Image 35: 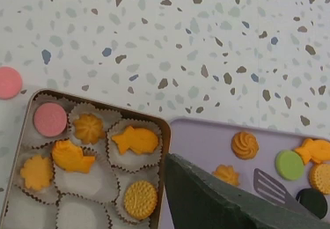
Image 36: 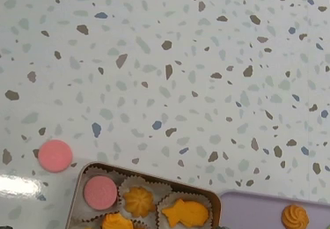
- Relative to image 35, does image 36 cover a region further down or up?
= up
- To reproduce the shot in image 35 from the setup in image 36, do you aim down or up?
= down
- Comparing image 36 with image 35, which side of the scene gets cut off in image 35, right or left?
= left
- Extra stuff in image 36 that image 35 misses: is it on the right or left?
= left
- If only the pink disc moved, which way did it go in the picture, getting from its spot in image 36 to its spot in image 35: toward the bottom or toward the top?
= toward the top
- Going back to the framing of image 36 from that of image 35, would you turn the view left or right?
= left
